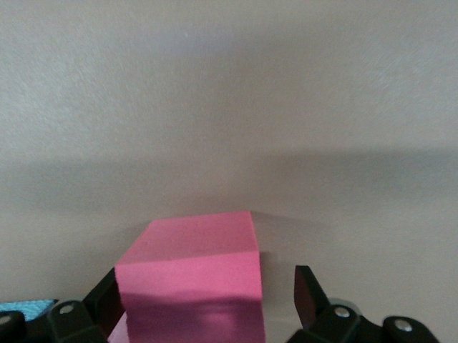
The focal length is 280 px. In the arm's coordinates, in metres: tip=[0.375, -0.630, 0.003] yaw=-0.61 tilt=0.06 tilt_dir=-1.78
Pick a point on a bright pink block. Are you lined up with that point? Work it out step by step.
Bright pink block: at (188, 276)
Spot straight below the gripper: (213, 279)
Offset right in the image ≈ -0.007 m
Offset up in the image ≈ 0.028 m
Image right, in the arm's axes = (cos(yaw), sin(yaw)) = (cos(-0.61), sin(-0.61)) = (0.820, -0.573)
Image up, in the arm's axes = (-sin(yaw), cos(yaw)) = (0.573, 0.820)
Move = offset right × image right + offset up × image up = -0.007 × (0.820, -0.573) + 0.028 × (0.573, 0.820) = (0.010, 0.027) m
New position = tip + move = (0.375, -0.630) + (0.010, 0.027) = (0.385, -0.603) m
Length of the move = √(0.010² + 0.027²) = 0.029 m
Lined up (within 0.02 m)? 0.029 ≥ 0.02, so no
